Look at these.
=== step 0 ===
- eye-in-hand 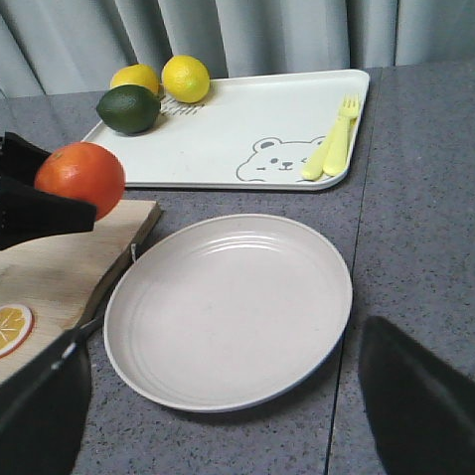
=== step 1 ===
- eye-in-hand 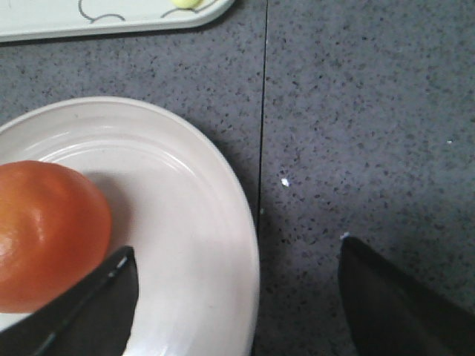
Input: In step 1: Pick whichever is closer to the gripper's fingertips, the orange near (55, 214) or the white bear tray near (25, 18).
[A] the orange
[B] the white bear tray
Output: A
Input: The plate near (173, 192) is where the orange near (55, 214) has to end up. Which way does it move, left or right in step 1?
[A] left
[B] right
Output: B
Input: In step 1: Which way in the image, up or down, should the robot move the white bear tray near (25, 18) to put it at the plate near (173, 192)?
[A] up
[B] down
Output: B
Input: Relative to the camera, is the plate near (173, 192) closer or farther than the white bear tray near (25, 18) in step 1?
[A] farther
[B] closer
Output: B
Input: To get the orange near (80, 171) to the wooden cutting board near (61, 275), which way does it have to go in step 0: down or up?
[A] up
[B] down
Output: B
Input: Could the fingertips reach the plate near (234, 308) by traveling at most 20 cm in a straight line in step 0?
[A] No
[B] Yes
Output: A
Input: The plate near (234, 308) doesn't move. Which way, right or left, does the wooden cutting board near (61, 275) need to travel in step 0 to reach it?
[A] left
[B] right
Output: B
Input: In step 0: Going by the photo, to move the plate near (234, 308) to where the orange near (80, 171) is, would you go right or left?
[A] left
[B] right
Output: A
